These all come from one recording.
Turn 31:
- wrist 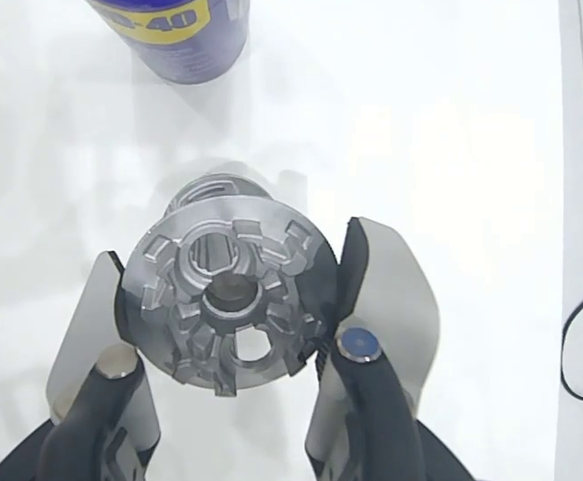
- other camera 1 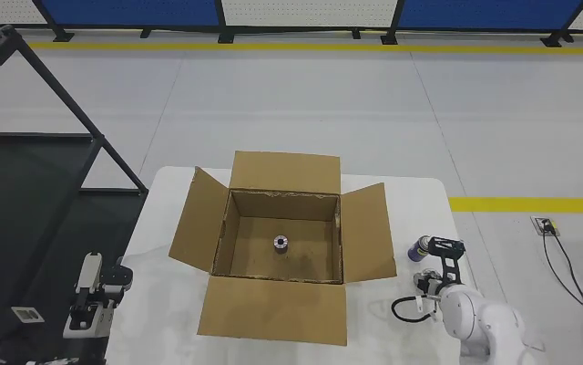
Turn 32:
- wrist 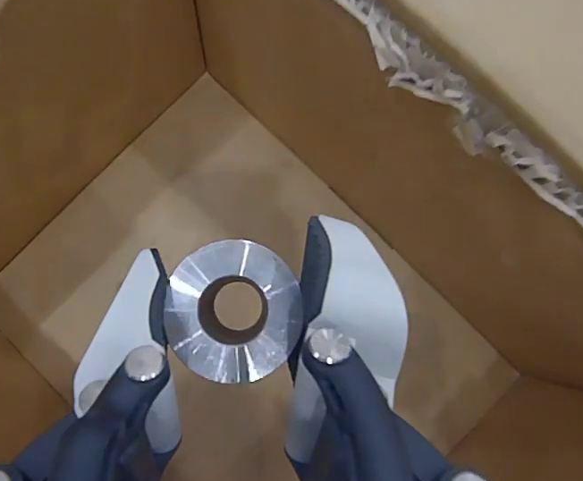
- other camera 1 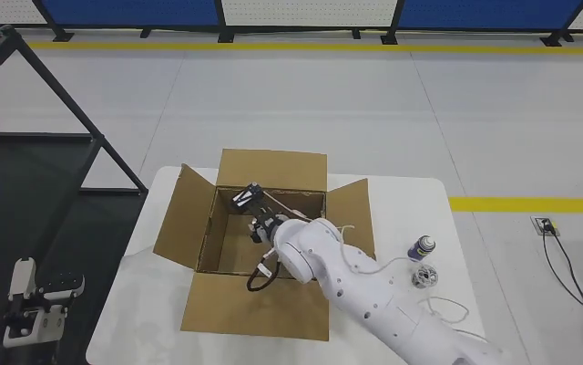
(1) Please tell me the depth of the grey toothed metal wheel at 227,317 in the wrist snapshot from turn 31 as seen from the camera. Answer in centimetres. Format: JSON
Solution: {"estimate_cm": 10.2}
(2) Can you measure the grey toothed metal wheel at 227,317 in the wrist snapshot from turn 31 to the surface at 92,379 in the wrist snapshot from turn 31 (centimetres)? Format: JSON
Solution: {"estimate_cm": 3.3}
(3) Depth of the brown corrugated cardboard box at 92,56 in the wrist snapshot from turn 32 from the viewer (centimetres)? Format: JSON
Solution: {"estimate_cm": 18.8}
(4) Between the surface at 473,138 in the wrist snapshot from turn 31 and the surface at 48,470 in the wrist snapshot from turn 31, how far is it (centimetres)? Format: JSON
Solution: {"estimate_cm": 17.9}
